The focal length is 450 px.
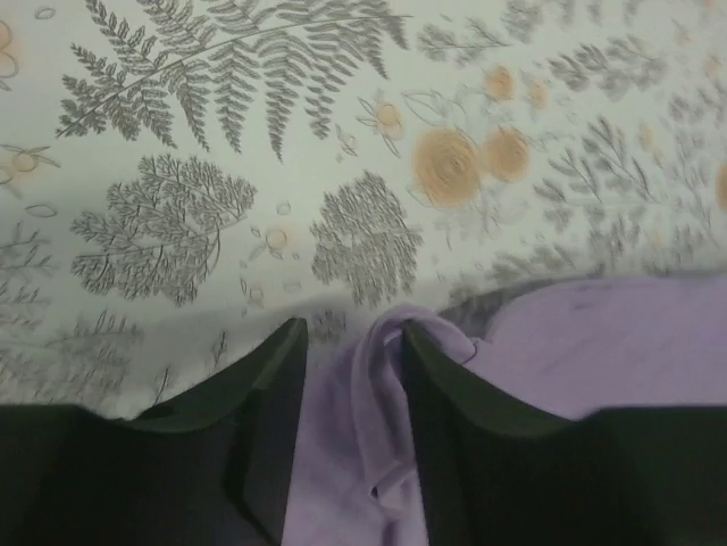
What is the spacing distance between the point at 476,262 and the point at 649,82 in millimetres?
180

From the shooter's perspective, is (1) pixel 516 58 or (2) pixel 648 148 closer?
(1) pixel 516 58

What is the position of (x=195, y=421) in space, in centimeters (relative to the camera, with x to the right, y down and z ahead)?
(-2.4, 2.2, 6.8)

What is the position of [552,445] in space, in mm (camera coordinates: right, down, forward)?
(18, 15, 41)

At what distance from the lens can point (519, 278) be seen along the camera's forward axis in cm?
25.6

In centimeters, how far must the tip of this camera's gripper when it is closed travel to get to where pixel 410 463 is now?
6.9

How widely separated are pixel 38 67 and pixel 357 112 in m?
0.125

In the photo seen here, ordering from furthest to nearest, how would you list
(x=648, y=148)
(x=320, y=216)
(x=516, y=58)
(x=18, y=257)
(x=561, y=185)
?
(x=648, y=148) → (x=561, y=185) → (x=516, y=58) → (x=320, y=216) → (x=18, y=257)

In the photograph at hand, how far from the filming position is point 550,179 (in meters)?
0.260

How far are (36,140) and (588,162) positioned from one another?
0.930 feet

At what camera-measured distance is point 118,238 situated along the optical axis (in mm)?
172

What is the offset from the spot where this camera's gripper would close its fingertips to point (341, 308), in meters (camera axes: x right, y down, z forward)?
(-0.005, -0.003, 0.063)

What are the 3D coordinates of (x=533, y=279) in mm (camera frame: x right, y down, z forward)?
(105, 1, 261)

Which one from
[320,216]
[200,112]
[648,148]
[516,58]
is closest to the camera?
[200,112]

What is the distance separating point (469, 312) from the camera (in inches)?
9.58

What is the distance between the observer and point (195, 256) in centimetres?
18.4

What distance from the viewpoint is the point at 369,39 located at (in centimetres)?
20.8

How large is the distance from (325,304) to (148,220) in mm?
84

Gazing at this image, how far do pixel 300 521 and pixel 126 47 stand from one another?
208mm

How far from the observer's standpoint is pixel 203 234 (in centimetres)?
18.5

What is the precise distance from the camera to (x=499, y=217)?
24.7 cm

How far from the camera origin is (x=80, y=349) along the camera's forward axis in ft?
0.556

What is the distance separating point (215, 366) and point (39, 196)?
0.303ft

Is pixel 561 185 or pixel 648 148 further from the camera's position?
pixel 648 148

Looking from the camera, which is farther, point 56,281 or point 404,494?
point 404,494

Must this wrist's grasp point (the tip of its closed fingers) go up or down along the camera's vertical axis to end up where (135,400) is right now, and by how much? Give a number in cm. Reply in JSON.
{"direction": "down", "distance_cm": 3.2}

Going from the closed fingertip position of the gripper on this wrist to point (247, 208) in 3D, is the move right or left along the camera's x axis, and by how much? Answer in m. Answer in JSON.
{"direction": "left", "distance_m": 0.045}
